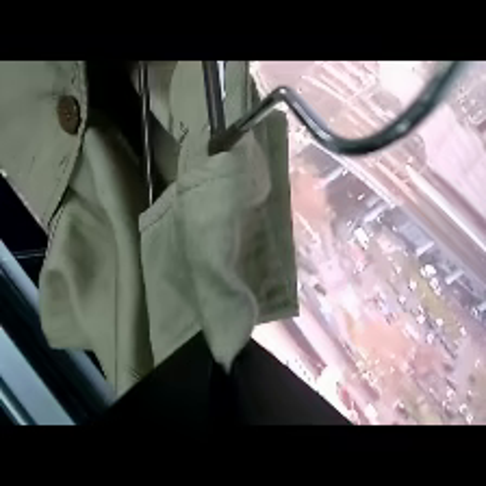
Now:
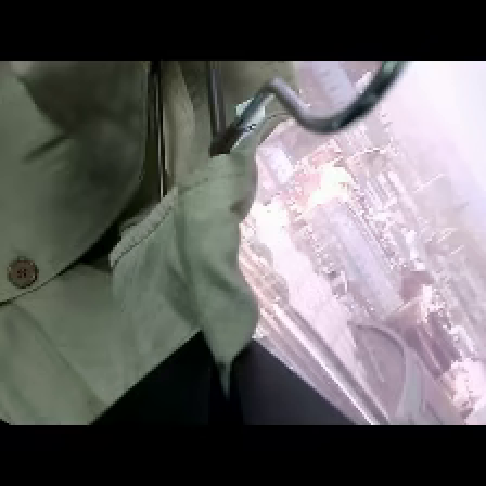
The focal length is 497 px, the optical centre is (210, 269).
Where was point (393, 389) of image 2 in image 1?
out of view
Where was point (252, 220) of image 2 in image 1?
[338, 86]
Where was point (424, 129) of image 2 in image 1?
out of view
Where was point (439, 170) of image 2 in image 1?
out of view
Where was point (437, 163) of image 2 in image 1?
out of view
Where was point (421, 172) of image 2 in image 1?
out of view
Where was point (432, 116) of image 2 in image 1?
out of view
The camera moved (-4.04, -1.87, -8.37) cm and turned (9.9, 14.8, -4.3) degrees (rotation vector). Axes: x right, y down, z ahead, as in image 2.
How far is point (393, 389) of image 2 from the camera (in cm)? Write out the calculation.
Match in image 1: out of view, so can't triangulate
Estimated depth: about 52.9 cm
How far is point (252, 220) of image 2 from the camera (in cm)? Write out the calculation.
Match in image 1: (338, 86)
Lens distortion: small
With the camera's turn undone = (338, 86) rotated by (-9.9, -14.8, 4.3) degrees = (213, 188)
Disparity in x = 213 - 252 = -39 px
Pixels from centre = 213 - 210 = 3 px
Depth = (focal length * move right - pixels from centre * move ahead) / disparity = (497 * (-4.04) - 3 * (-8.37)) / (-39) = (-2007.88 - (-25.11)) / (-39) = -1982.77 / (-39) = 50.8 cm
